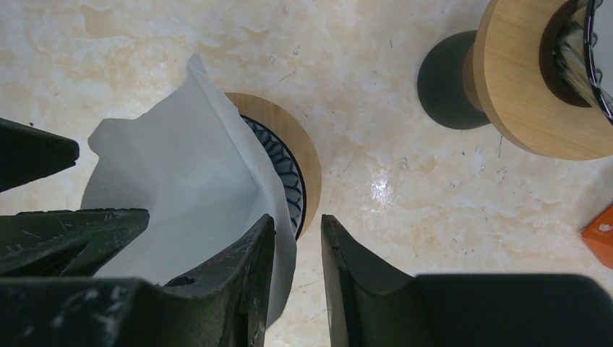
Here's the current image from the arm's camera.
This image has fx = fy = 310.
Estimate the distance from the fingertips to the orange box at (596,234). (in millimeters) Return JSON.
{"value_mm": 350}
